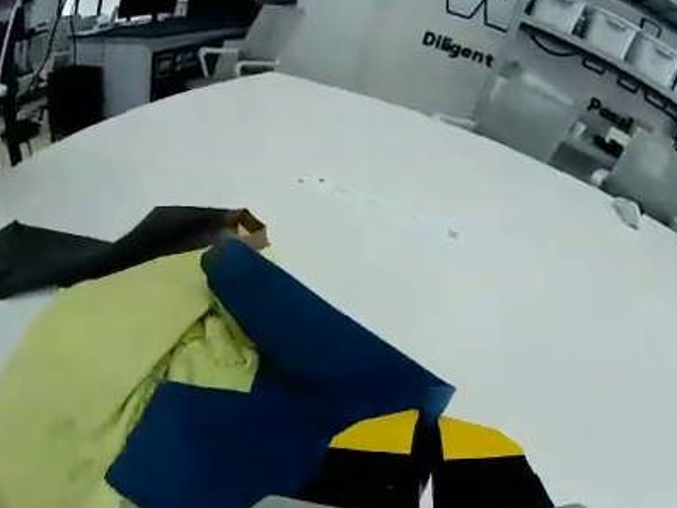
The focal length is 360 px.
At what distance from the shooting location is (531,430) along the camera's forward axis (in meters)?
0.248

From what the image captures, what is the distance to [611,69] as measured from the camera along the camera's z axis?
1739 millimetres

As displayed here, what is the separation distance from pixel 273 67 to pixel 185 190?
174.2cm

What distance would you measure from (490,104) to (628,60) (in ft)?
3.010

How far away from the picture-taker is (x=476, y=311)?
0.360m

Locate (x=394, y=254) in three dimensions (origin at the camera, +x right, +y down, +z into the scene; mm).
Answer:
(65, 1, 414)

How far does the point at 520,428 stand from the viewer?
0.821 ft

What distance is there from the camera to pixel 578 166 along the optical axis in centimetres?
175.6

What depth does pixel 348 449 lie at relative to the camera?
82mm

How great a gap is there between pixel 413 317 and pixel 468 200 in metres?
0.308

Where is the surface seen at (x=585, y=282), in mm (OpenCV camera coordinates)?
(360, 44, 440)

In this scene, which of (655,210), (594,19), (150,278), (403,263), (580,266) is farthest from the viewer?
(655,210)

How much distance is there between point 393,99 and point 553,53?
4.089ft

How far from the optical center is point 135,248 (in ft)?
1.071

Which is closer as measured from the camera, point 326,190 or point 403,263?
point 403,263

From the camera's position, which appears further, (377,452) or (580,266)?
(580,266)

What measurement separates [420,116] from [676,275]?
0.787 m

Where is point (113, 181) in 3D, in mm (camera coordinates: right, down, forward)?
(-328, -98, 435)

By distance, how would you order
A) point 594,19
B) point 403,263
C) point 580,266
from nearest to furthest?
1. point 403,263
2. point 580,266
3. point 594,19

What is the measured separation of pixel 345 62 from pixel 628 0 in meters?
2.144

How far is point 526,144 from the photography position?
1.613 m

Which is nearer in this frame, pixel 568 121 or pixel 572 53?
pixel 568 121

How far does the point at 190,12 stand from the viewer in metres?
2.862
